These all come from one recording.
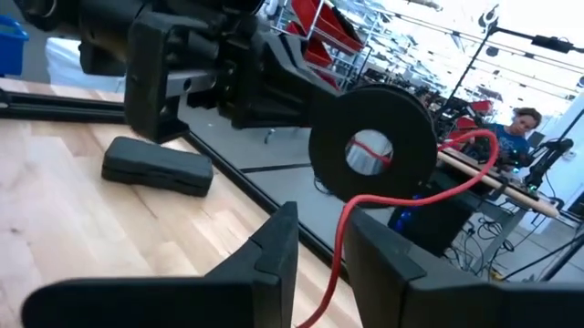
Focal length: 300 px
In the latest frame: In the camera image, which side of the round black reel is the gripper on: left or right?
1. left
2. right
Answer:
1
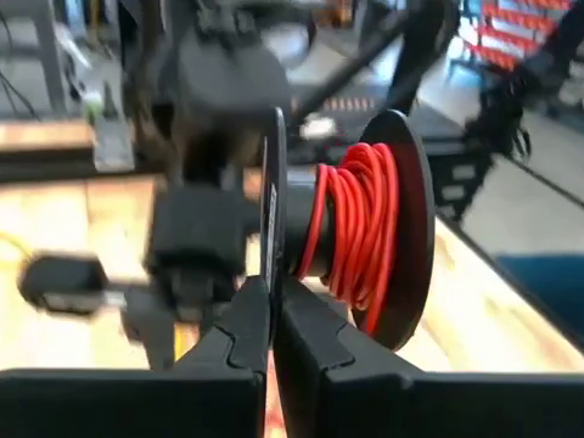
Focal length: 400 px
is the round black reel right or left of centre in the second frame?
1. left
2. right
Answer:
2
